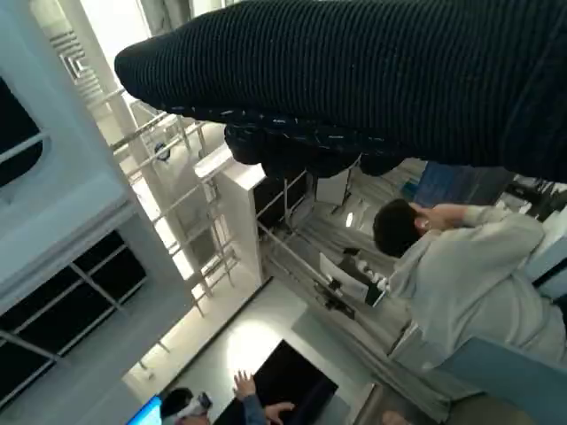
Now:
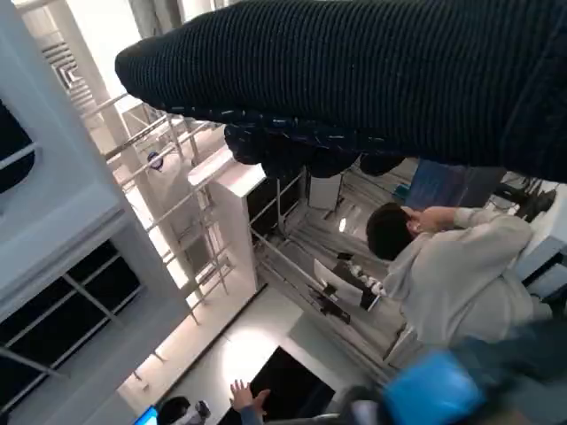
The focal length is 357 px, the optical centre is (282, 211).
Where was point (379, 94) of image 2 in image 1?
on the gripper
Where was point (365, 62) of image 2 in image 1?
on the gripper
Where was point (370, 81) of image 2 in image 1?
on the gripper
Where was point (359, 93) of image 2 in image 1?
on the gripper
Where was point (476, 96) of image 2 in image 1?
on the gripper
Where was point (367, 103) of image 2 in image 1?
on the gripper
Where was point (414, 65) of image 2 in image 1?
on the gripper
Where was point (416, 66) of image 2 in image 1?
on the gripper
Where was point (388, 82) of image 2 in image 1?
on the gripper
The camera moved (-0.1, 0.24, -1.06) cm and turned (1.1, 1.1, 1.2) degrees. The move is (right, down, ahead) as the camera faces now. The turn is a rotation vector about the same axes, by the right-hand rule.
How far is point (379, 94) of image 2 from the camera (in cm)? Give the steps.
In image 1: it moves with the camera, so can't triangulate
Depth ≈ 6.2 cm
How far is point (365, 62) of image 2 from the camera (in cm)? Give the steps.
In image 1: it moves with the camera, so can't triangulate
Depth ≈ 6.1 cm
